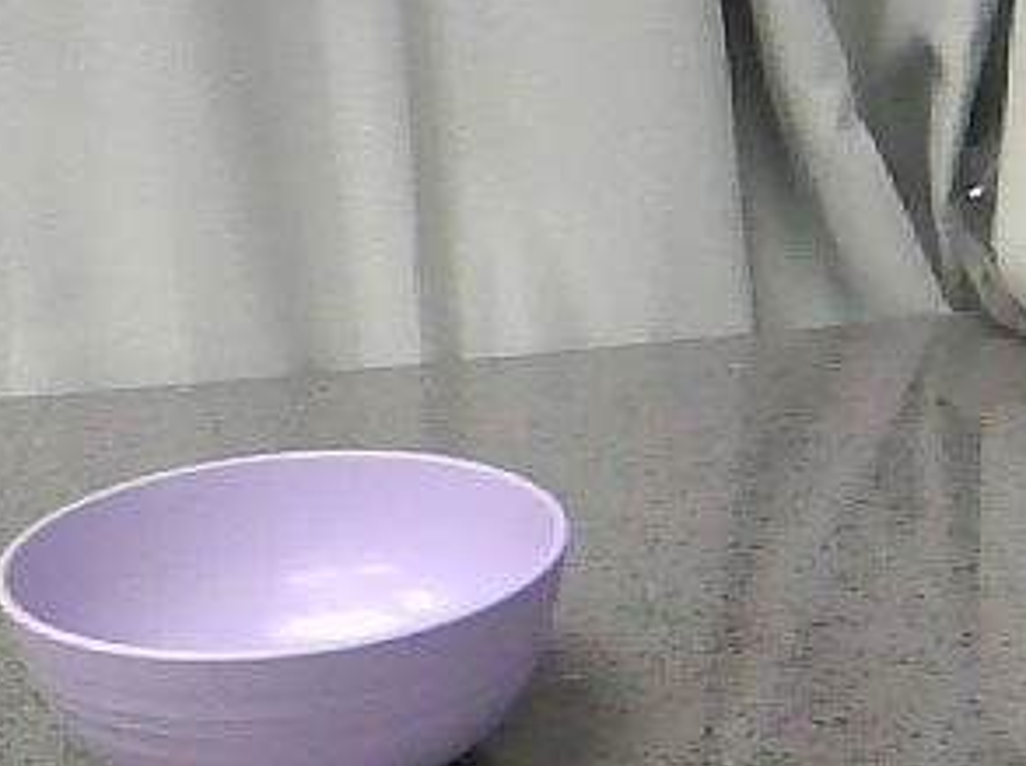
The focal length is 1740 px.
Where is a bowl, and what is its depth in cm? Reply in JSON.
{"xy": [281, 585], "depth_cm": 46.3}
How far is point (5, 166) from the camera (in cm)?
76.4
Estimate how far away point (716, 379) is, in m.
0.724
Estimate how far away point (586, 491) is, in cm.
60.5
